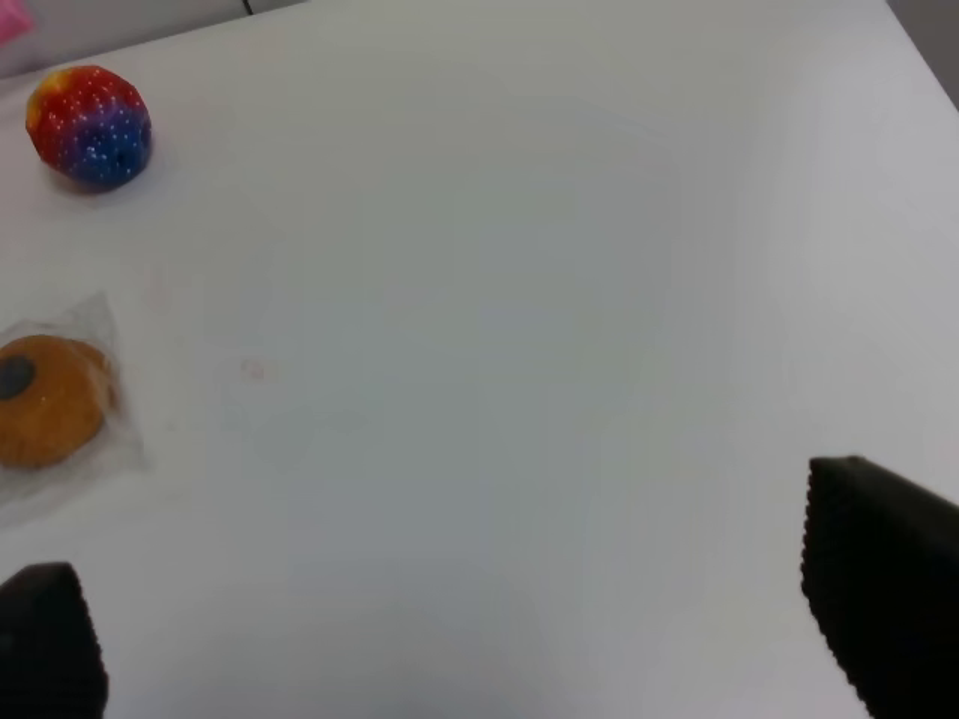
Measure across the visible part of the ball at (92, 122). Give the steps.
Real size ≈ 6.7 cm
Edge pixels: (66, 174), (116, 75)
Apparent size = sqrt((116 - 66)^2 + (174 - 75)^2) = 111 px
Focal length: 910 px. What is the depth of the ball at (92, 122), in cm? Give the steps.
Depth = focal length * real size / apparent size = 910 * 6.7 / 111 = 54.9 cm
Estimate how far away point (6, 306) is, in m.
0.528
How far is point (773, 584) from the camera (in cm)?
38.2
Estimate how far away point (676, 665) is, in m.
0.364
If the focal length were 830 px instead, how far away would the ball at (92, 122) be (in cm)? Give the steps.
Depth = focal length * real size / apparent size = 830 * 6.7 / 111 = 50.1 cm
